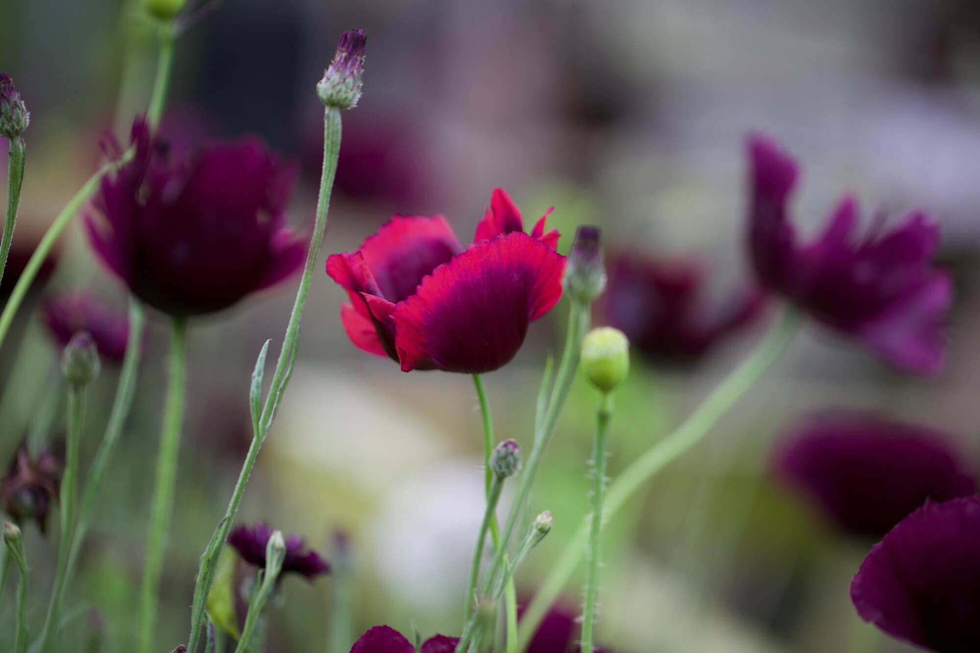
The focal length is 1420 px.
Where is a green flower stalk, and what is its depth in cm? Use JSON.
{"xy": [604, 380], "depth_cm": 42.4}
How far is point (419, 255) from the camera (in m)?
0.50
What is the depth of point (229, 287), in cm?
51.4
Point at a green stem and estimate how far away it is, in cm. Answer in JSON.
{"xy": [277, 377], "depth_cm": 39.5}
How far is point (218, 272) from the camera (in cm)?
51.0
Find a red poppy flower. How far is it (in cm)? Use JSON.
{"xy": [448, 291], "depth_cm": 43.1}
